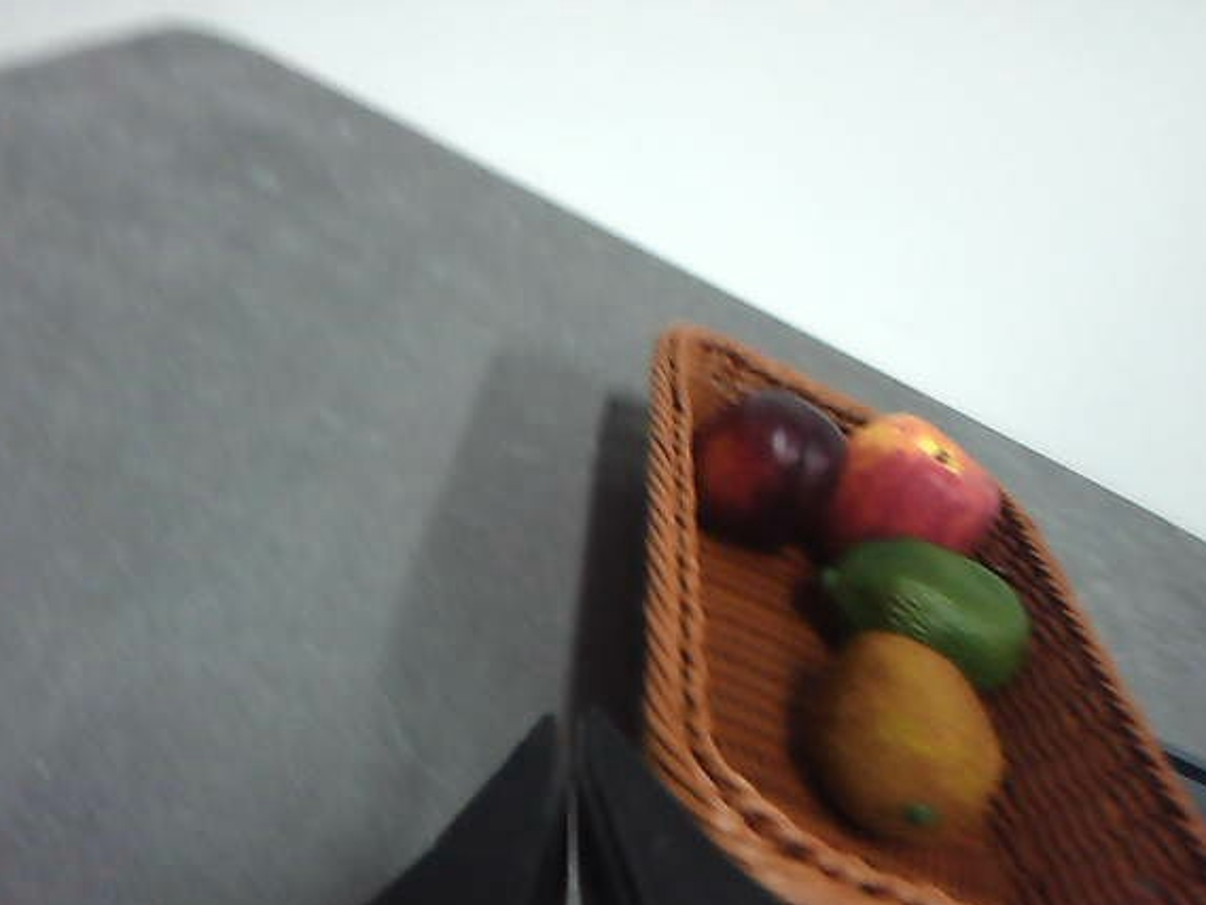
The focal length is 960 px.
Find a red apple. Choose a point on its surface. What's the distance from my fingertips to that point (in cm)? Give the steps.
Where the fingertips would meet: at (581, 741), depth ≈ 12.3 cm
Red apple: at (908, 482), depth ≈ 38.9 cm
Forward = object depth - fingertip depth = 38.9 - 12.3 = 26.6 cm
Right of the fingertips ≈ 13.4 cm
Down from the fingertips ≈ -4.1 cm
Straight-line distance = √(forward² + right² + down²) = √(26.6² + 13.4² + (-4.1)²) = 30.1 cm
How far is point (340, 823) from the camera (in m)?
0.232
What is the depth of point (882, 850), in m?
0.303
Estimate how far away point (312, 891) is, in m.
0.216
